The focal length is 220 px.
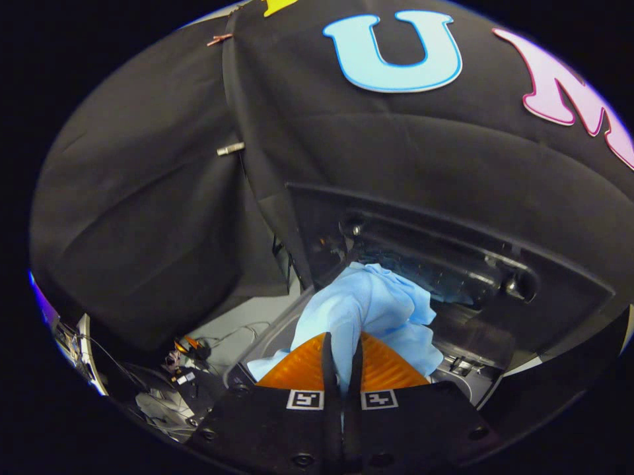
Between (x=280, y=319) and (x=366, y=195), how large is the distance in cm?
25.8

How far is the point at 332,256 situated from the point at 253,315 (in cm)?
76.7

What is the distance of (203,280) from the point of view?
0.850 meters

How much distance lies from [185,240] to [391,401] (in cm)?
88.6

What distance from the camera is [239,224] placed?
886mm

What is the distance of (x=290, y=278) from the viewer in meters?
0.986

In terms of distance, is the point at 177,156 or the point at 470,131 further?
the point at 177,156

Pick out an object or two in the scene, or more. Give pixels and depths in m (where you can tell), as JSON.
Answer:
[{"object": "light blue cloth", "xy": [374, 310]}, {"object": "pale floor", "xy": [248, 313], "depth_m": 0.881}]

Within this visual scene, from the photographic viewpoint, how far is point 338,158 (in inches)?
21.42

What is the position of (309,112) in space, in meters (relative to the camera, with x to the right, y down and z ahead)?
(-0.034, -0.393, 0.500)

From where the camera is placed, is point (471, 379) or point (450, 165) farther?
point (450, 165)

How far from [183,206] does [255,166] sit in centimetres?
32.1

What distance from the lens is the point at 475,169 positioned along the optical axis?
31.6 cm

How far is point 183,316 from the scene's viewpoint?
2.686ft

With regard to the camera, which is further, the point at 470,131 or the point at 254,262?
the point at 254,262

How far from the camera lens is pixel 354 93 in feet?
1.257

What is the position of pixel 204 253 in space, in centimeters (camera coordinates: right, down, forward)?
(-47.5, 7.1, 82.0)

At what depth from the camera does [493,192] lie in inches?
12.30
